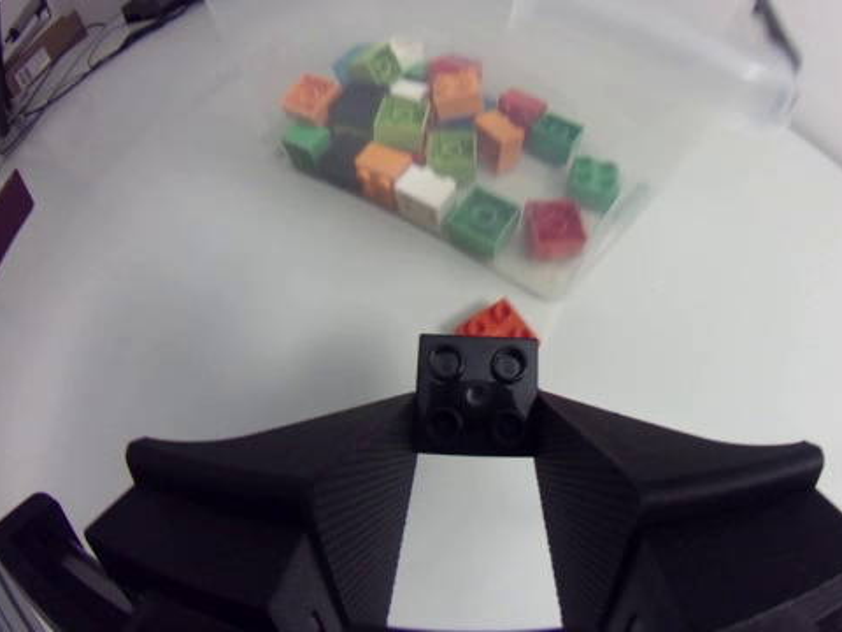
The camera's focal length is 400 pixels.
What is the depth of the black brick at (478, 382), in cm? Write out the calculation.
Real span: about 2.8 cm
Endpoints: (475, 453), (480, 337)
Span in the image = sqrt((480 - 475)^2 + (453 - 337)^2) = 116 px
Distance from the camera = focal length * real span / span in the image = 400 * 2.8 / 116 = 9.7 cm
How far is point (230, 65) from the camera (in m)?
0.343
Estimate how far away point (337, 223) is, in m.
0.246
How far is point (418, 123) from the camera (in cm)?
15.6
